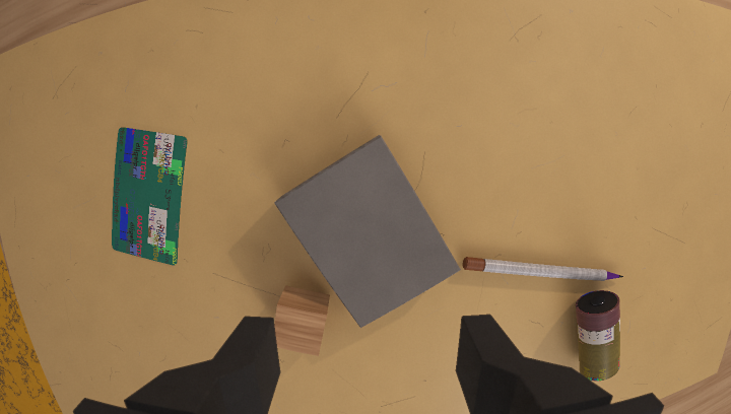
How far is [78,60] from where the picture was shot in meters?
0.21

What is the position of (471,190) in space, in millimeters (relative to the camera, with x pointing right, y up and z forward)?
(65, 10, 237)

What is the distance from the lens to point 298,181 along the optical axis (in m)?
0.23

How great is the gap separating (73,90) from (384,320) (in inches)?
10.65

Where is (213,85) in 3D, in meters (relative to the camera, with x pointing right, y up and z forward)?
(-0.093, 0.074, 0.221)

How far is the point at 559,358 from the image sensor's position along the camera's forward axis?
0.26m

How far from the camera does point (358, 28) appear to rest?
21.6 cm

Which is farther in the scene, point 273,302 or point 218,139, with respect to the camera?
point 273,302

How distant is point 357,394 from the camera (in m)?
0.26

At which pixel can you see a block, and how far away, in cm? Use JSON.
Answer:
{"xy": [301, 320], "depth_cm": 21.9}

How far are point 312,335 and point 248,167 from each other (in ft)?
0.35

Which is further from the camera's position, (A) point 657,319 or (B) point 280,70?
(A) point 657,319

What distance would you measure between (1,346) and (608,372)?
6.446 feet

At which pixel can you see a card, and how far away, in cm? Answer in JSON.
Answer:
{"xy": [147, 194], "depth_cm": 23.1}

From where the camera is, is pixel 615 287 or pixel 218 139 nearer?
pixel 218 139

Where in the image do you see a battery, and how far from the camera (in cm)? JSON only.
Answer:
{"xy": [598, 334], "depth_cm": 22.7}

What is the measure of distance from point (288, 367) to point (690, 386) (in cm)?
40.3

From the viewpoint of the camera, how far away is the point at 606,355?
22.8 centimetres

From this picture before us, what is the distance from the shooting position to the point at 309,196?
21.2cm

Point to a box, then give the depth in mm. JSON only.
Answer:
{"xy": [368, 232], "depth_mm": 217}

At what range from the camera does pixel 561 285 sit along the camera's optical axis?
9.89 inches

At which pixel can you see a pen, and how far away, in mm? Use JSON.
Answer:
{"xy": [536, 269], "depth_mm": 240}
